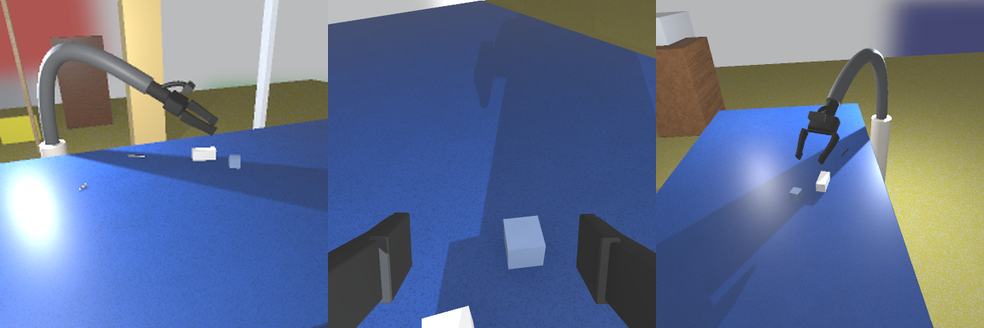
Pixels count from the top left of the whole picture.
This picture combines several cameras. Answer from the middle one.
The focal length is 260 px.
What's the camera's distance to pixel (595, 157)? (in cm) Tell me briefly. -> Maybe 31.9 centimeters.
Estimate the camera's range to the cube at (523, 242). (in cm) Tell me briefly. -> Roughly 20.6 centimeters from the viewpoint.
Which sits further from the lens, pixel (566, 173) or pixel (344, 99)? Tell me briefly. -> Probably pixel (344, 99).
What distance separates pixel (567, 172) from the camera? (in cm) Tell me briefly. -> Roughly 30.3 centimeters from the viewpoint.
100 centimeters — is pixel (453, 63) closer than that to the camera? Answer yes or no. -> Yes.
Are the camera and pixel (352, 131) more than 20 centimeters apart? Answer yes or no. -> Yes.
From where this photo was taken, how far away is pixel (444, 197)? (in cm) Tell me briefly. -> Approximately 28.4 centimeters.
